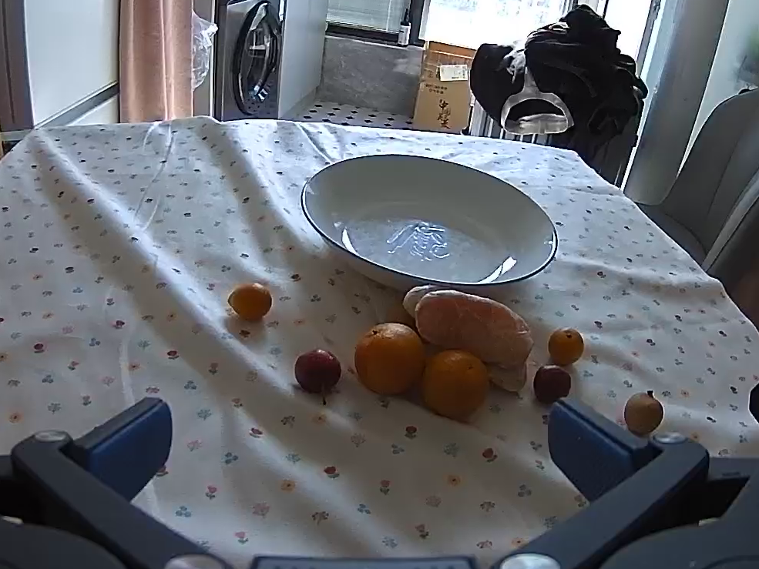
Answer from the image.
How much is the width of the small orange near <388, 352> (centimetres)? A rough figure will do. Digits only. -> 4
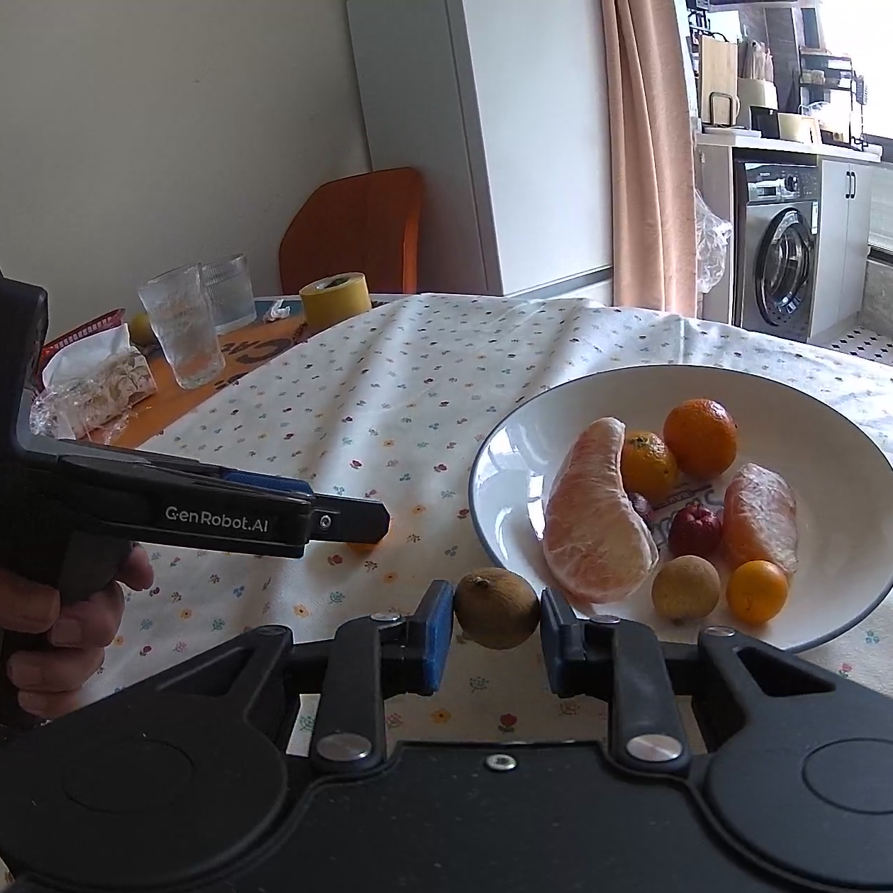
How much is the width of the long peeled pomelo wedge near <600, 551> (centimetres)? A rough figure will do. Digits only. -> 4
